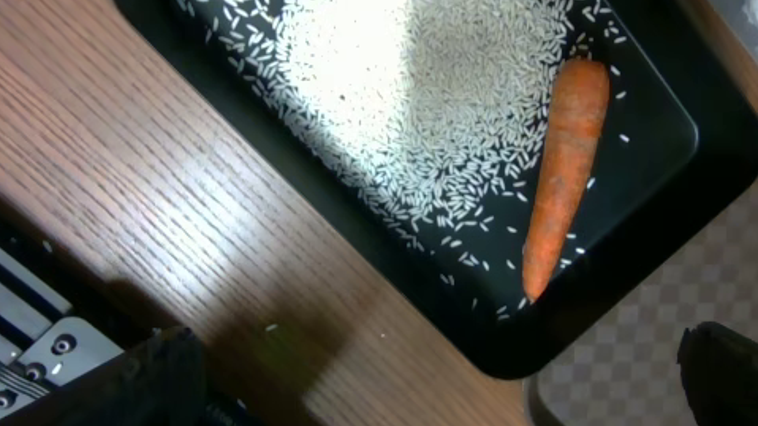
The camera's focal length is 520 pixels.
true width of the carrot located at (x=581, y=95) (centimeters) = 2.2
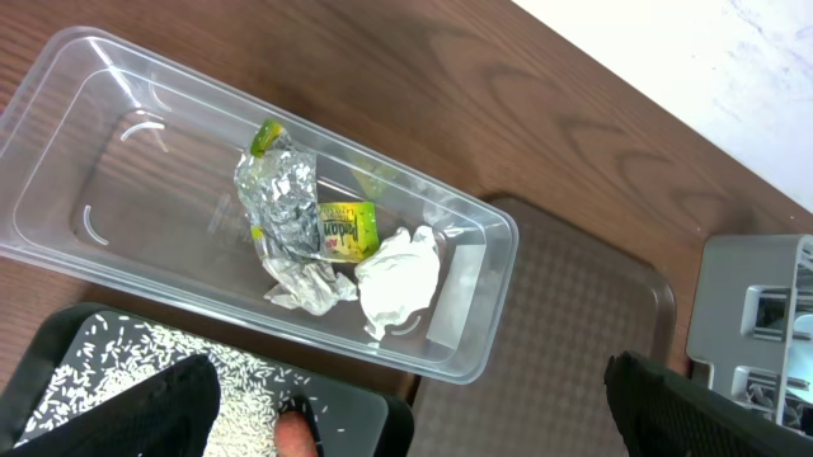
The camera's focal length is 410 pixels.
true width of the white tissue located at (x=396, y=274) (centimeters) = 6.3
